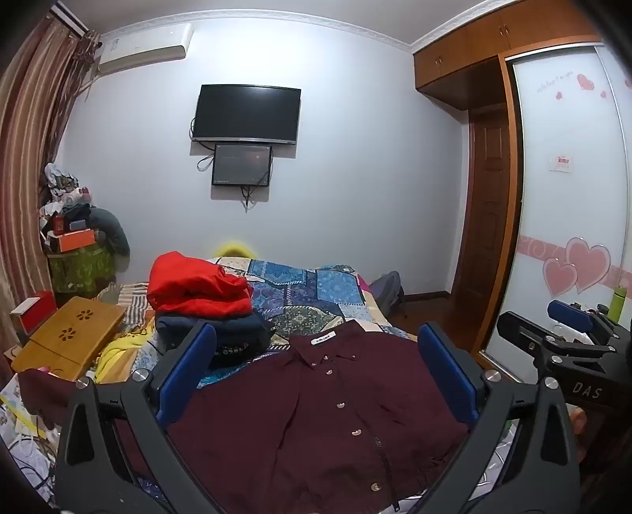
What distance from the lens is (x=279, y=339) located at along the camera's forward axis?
1.997 feet

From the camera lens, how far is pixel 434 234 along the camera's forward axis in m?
2.099

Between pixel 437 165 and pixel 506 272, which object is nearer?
pixel 506 272

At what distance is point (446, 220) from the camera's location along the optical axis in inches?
82.91

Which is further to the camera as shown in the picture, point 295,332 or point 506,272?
point 506,272

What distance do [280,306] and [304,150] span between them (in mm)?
1253

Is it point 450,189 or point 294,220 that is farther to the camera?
point 450,189

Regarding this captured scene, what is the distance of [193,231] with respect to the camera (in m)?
1.538

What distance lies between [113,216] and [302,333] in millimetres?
1557

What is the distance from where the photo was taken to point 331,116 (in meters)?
1.584

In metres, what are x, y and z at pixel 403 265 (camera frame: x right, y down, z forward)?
(0.764, 0.085, 2.080)

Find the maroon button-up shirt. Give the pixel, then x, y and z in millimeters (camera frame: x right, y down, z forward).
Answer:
(316, 411), at (-2, 244, 325)

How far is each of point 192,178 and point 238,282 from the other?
1286 mm

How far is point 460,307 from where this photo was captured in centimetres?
205.6

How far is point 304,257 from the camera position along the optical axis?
5.944 ft

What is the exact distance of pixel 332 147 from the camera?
1652 millimetres

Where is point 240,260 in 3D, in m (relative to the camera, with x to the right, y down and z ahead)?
(-0.334, 0.021, 1.022)

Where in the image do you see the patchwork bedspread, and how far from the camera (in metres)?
(312, 288), 0.970 metres

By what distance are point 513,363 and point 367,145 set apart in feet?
5.931
